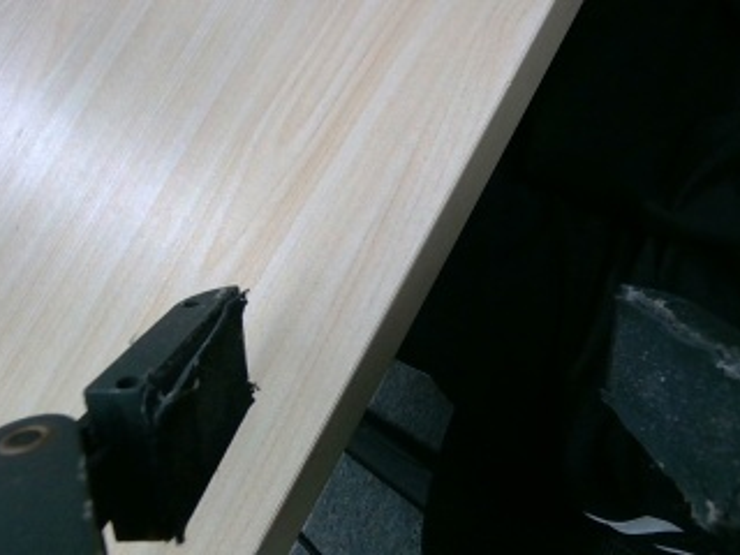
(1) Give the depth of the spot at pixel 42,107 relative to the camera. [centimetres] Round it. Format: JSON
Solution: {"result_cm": 25}
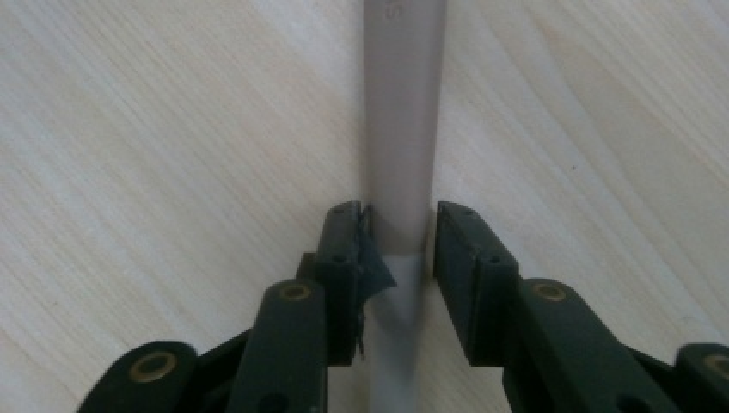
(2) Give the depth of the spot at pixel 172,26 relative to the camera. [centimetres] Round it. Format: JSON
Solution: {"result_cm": 12}
